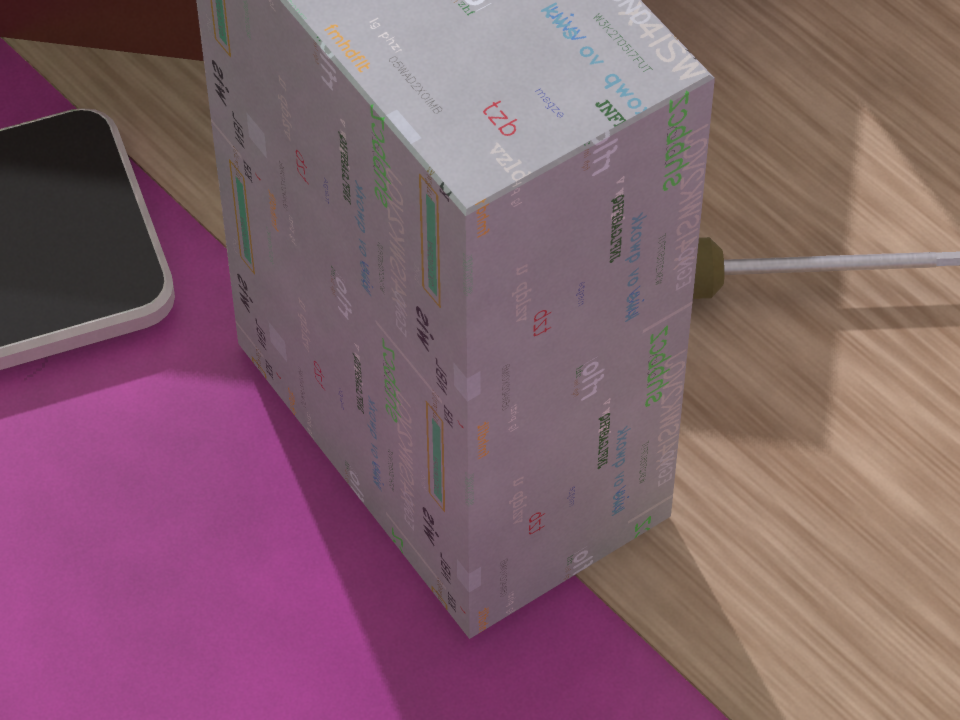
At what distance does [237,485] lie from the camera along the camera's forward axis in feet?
2.315

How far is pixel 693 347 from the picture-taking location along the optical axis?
2.383ft

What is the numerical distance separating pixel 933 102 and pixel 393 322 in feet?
0.702

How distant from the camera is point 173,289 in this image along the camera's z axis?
0.730 meters

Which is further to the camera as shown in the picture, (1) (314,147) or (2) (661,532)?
(2) (661,532)

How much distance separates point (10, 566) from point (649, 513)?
149 mm

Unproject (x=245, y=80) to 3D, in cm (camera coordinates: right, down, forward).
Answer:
(-4.9, -5.8, 61.9)

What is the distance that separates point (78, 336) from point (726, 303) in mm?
159

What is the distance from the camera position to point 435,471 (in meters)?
0.640

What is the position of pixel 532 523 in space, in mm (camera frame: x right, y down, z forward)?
(12, 36, 657)

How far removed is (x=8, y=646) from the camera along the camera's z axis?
682 mm

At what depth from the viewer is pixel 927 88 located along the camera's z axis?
0.772 meters

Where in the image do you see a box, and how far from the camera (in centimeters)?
(469, 264), 56.0 centimeters

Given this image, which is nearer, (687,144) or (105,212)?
(687,144)

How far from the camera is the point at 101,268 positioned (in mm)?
730

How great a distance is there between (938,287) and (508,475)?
155 millimetres

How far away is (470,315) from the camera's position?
574mm
